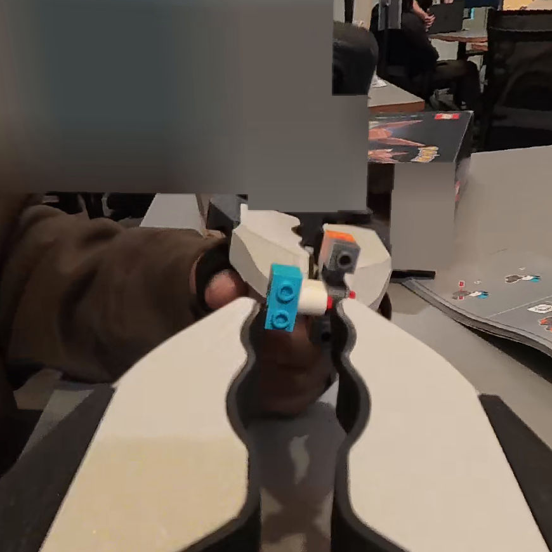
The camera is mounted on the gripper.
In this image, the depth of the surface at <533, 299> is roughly 37 centimeters.
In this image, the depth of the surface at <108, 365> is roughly 32 centimeters.
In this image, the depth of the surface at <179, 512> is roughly 7 centimeters.
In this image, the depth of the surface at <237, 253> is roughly 20 centimeters.
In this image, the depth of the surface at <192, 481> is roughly 7 centimeters.
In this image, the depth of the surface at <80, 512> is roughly 7 centimeters.
